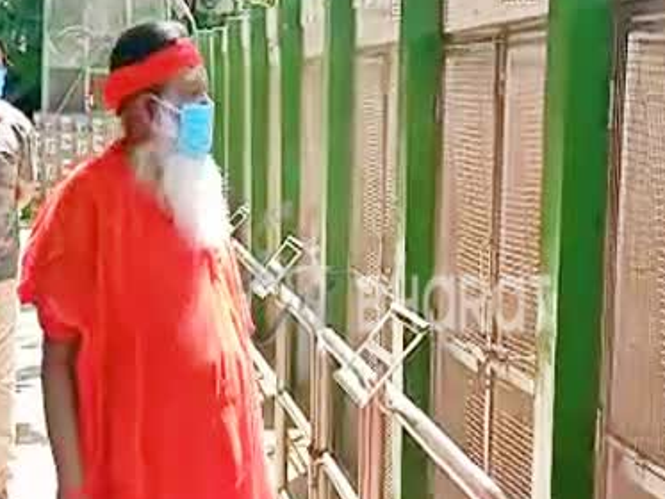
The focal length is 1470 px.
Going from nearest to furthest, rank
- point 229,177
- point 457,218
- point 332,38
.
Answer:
point 457,218, point 332,38, point 229,177

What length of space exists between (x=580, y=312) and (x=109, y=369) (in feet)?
3.13

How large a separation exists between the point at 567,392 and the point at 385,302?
191 centimetres

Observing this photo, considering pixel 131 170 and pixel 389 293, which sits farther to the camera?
pixel 389 293

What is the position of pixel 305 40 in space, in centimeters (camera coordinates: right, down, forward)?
(-12, -92, 653)

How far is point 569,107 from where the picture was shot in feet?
8.41

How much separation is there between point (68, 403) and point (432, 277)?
1395 millimetres

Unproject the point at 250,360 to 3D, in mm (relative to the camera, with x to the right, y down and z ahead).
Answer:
(-175, 237, 3129)

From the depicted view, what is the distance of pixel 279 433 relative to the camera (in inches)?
190

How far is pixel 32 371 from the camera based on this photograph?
886 centimetres

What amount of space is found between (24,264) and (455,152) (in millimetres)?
1389

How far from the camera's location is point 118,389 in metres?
2.93

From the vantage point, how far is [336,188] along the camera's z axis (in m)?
5.22

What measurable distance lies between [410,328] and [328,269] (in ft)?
5.08

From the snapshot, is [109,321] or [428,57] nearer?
[109,321]

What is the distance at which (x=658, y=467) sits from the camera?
2451mm

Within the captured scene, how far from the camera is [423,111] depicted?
402cm

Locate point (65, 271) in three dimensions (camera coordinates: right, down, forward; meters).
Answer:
(-0.52, 0.04, 2.89)

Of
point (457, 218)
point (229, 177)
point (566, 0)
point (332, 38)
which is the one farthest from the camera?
point (229, 177)

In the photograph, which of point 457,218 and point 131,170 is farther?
point 457,218

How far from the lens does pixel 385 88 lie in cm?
483

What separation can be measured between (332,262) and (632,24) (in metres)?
2.79

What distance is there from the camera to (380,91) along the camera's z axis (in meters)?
4.93
